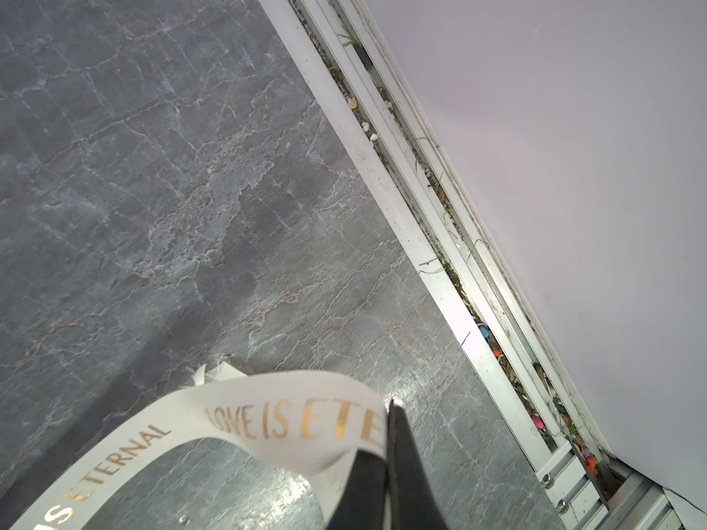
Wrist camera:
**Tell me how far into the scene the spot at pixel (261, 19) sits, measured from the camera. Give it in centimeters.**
18.8 centimeters.

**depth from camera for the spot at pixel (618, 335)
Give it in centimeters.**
19.5 centimeters.

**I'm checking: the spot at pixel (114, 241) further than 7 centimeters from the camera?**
Yep.

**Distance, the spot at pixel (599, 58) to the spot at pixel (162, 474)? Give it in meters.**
0.301 meters.

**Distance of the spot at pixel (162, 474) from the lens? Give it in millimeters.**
188 millimeters.

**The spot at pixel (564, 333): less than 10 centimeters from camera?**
Nope.

